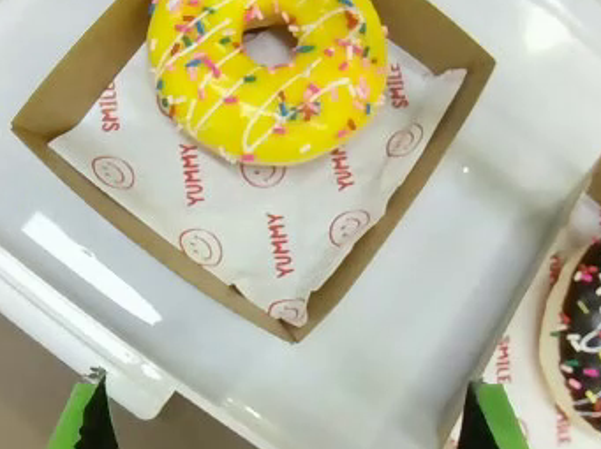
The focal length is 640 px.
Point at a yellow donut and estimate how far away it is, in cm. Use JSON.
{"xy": [295, 111], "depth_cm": 22.6}
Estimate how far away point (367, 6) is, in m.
0.24
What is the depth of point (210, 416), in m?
0.24
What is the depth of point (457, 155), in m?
0.26
